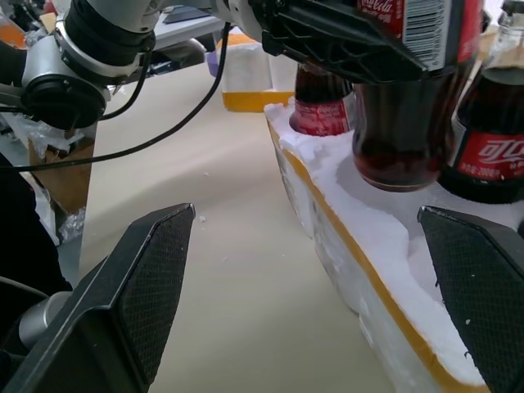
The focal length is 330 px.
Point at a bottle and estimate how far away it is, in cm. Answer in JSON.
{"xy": [322, 94], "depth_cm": 24.6}
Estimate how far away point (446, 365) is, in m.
0.116
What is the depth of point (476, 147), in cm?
19.4
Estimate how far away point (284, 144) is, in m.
0.245
